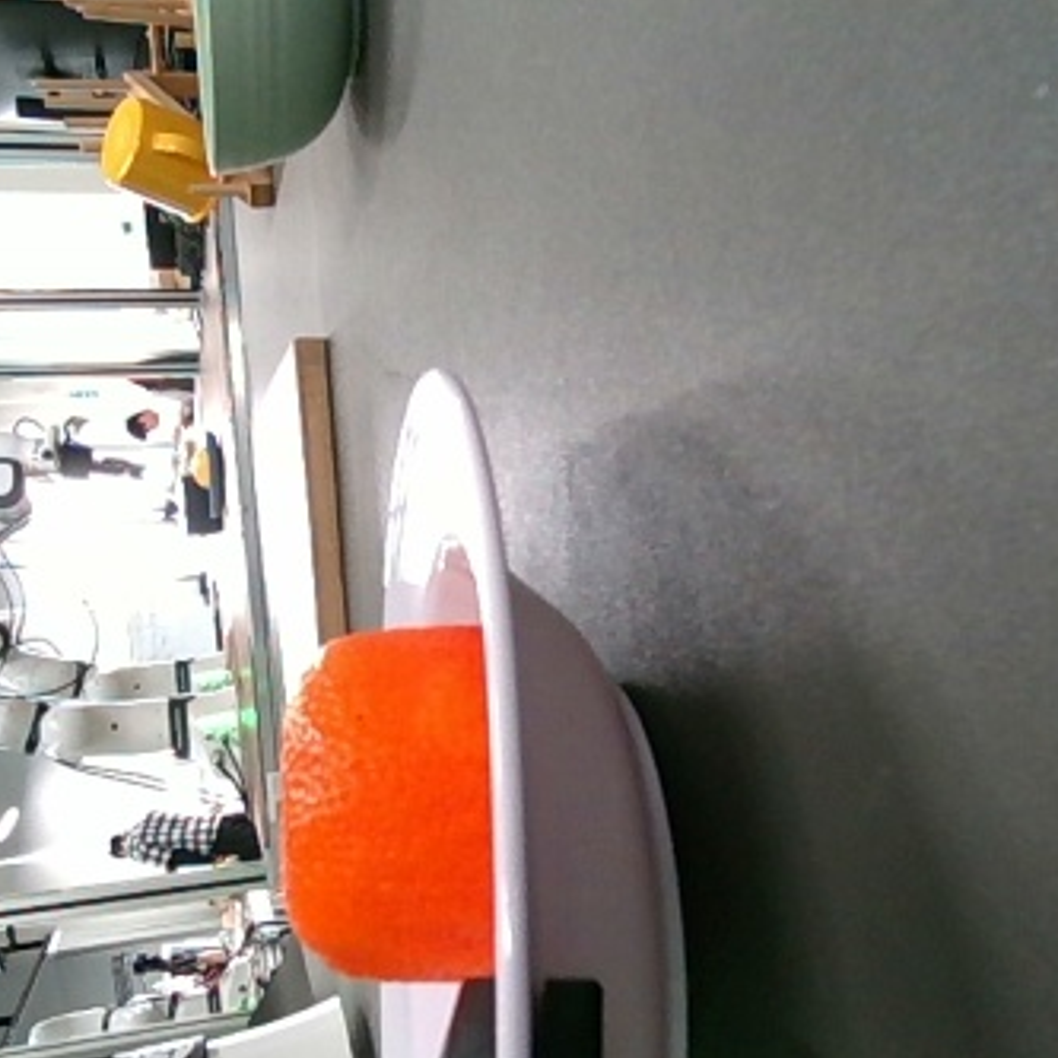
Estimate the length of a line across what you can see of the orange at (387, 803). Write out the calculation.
True span ≈ 5.5 cm
Endpoints: (387, 630), (387, 980)
Span in the image = 980 - 630 = 350 px
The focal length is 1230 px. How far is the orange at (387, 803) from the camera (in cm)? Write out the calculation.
Distance = focal length × true span / span in the image = 1230 × 5.5 / 350 = 19.3 cm
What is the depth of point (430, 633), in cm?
20.1
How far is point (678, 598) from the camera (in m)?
0.20
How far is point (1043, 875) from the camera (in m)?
0.12
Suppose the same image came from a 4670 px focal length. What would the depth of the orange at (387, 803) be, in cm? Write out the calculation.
Distance = focal length × true span / span in the image = 4670 × 5.5 / 350 = 73.4 cm
